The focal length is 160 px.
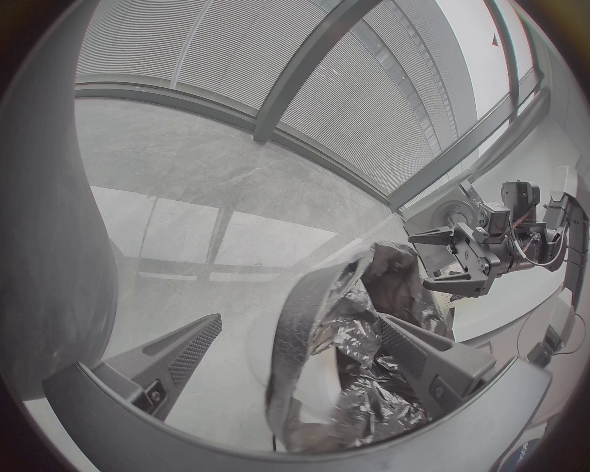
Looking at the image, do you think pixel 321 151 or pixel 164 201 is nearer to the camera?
pixel 164 201

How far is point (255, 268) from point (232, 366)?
0.206 meters

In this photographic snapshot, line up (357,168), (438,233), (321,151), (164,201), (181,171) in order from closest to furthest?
1. (438,233)
2. (164,201)
3. (181,171)
4. (321,151)
5. (357,168)

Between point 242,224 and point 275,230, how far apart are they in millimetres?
96

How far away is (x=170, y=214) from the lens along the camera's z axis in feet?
0.955

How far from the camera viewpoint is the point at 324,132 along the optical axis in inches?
31.59

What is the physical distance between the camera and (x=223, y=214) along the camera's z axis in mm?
373

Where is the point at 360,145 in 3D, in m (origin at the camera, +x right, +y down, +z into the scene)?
(0.431, -0.601, 0.911)

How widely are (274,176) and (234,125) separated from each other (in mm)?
360

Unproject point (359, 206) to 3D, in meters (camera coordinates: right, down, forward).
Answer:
(0.406, -0.195, 0.941)

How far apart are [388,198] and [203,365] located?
68.93 inches

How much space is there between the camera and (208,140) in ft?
1.551

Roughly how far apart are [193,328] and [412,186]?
69.70 inches

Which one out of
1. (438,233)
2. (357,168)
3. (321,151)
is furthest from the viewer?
(357,168)

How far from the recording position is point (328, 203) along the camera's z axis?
0.711 meters

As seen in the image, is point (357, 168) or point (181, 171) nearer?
point (181, 171)

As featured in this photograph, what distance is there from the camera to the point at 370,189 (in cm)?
119.3

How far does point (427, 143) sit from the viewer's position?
914 millimetres

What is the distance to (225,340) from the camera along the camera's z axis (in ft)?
0.793

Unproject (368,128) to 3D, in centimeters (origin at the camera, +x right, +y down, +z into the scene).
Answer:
(45.1, -66.3, 80.0)

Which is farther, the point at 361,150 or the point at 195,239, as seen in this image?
the point at 361,150

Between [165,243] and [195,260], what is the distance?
7.1 cm

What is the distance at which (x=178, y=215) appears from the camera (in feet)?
0.990
